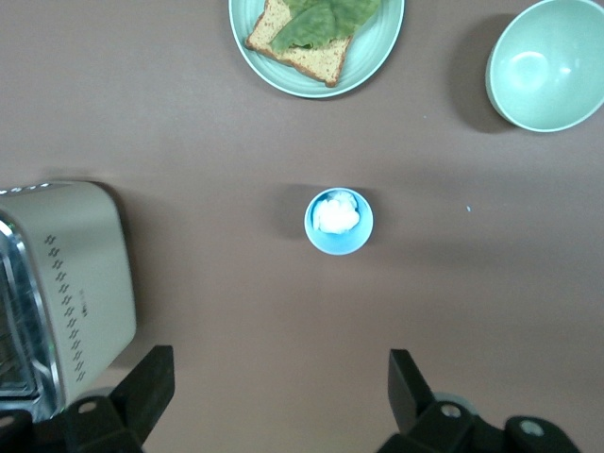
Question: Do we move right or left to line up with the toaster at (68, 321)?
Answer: Left, no doubt.

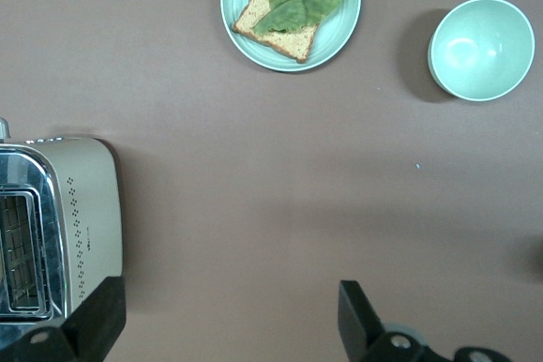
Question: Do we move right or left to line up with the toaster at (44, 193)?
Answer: Left, no doubt.

